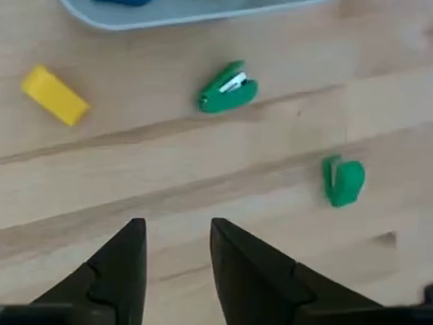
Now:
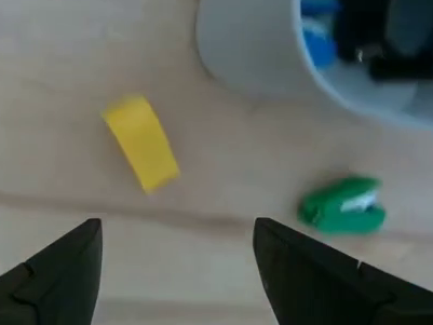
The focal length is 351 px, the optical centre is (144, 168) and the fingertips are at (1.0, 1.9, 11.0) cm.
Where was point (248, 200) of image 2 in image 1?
[154, 107]
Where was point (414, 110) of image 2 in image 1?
[251, 0]
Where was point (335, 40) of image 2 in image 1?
out of view
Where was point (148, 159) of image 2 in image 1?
[62, 105]
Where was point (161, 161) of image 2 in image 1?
[72, 103]
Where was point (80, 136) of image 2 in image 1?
[13, 106]
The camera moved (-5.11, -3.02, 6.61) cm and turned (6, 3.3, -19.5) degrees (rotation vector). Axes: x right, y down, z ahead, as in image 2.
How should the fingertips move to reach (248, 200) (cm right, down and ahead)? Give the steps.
In image 1: (154, 107)
Lens distortion: small
Corrected for the turn = (154, 107) rotated by (-6, -3.3, 19.5) degrees = (148, 147)
Disparity in x = 148 - 248 = -100 px
Pixels from centre = 148 - 144 = 4 px
Depth = (focal length * move right - pixels from centre * move ahead) / disparity = (351 * (-5.11) - 4 * 6.61) / (-100) = (-1793.61 - 26.44) / (-100) = -1820.05 / (-100) = 18.2 cm
Right of the camera = (x - centre x) * depth / focal length = (248 - 144) * 18.2 / 351 = 5.4 cm
Down from the camera = (y - centre y) * depth / focal length = (200 - 168) * 18.2 / 351 = 1.7 cm
Offset = (right, down, depth) - fingertips = (5.4, 1.7, 18.2) - (1.0, 1.9, 11.0) = (4.4, -0.2, 7.2) cm
Would closing now pinch that exact spot? no
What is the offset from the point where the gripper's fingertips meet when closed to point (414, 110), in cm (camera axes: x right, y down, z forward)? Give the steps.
In image 1: (251, 0)
Lens distortion: small
Corrected for the turn = (251, 0) rotated by (-6, -3.3, 19.5) degrees = (267, 84)
Disparity in x = 267 - 414 = -147 px
Pixels from centre = 267 - 144 = 123 px
Depth = (focal length * move right - pixels from centre * move ahead) / disparity = (351 * (-5.11) - 123 * 6.61) / (-147) = (-1793.61 - 813.03) / (-147) = -2606.64 / (-147) = 17.7 cm
Right of the camera ~ 13.8 cm
Down from the camera ~ -3.0 cm
Offset = (right, down, depth) - fingertips = (13.8, -3.0, 17.7) - (1.0, 1.9, 11.0) = (12.8, -4.9, 6.7) cm
Would closing now pinch that exact spot? no
